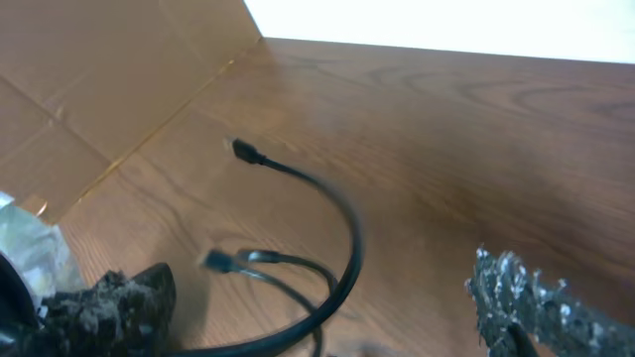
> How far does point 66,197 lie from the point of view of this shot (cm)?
Maybe 83.5 cm.
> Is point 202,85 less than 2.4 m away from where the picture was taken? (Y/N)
Y.
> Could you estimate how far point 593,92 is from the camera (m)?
It's roughly 0.476 m from the lens.
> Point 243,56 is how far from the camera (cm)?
I'd say 101.7 cm.
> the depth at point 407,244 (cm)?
Estimated at 43.8 cm.
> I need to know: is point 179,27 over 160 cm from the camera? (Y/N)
N.
